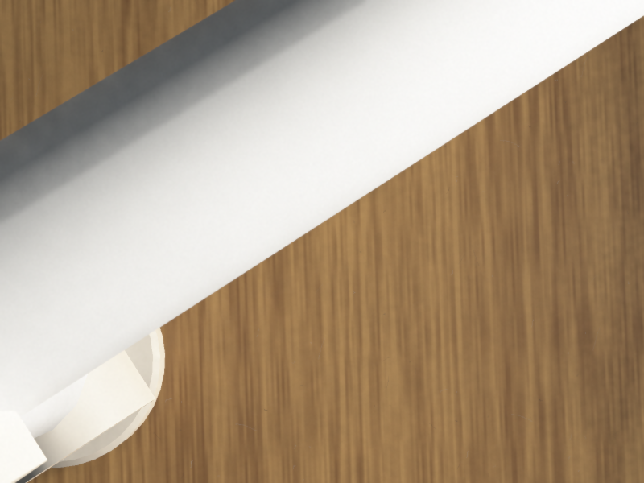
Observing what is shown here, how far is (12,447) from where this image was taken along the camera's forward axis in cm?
40.7

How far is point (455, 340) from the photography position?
89.3 cm

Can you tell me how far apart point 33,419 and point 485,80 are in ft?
0.919

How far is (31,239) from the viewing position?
0.400 m

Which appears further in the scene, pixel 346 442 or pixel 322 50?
pixel 346 442

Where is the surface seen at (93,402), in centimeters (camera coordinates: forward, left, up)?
(74.5, 12.5, -8.8)

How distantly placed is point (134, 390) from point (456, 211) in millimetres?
255

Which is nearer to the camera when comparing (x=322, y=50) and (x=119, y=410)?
(x=322, y=50)

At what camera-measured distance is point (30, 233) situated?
1.314 feet

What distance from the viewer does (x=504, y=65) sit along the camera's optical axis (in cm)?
44.4

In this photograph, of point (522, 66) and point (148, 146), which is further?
point (522, 66)

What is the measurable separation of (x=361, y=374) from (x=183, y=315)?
0.123 meters

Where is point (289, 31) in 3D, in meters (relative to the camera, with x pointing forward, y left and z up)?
(0.423, 0.010, 0.065)

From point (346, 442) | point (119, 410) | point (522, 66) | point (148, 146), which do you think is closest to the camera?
point (148, 146)

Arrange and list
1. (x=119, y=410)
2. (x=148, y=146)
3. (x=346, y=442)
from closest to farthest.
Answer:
1. (x=148, y=146)
2. (x=119, y=410)
3. (x=346, y=442)

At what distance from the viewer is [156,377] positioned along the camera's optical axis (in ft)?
2.819

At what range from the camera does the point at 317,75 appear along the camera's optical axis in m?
0.420

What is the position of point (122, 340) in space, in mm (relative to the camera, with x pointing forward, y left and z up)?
(428, 63, -31)

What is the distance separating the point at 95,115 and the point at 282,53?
0.060 meters

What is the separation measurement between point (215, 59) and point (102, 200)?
5.7cm

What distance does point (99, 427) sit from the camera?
742 millimetres

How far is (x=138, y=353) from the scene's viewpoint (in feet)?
2.812

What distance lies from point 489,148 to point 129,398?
0.975 ft
